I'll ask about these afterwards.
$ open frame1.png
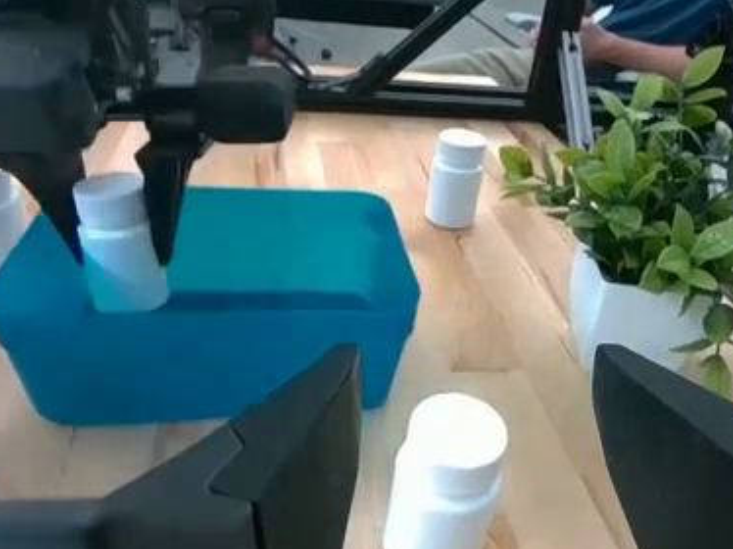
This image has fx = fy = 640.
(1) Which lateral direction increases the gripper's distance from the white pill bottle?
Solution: Right
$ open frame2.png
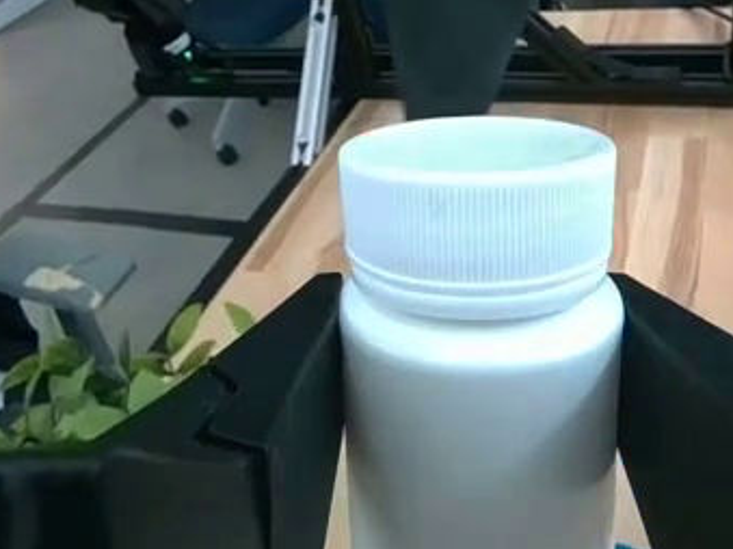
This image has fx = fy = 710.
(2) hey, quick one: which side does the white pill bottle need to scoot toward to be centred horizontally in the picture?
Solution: Left
